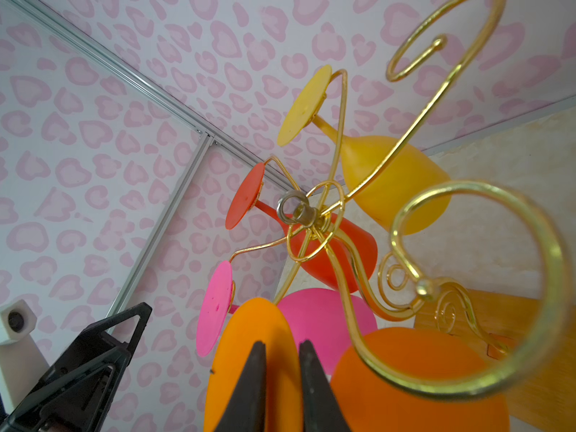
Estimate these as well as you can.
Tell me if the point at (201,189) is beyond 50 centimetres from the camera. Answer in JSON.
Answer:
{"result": true}
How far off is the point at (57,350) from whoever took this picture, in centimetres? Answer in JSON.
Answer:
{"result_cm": 55.2}
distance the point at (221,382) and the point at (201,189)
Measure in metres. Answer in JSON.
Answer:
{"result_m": 0.716}
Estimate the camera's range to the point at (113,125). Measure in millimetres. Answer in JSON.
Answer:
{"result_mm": 655}
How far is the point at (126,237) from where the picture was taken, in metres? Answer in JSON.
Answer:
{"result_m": 0.647}
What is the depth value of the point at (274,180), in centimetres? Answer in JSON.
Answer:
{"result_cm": 89.4}
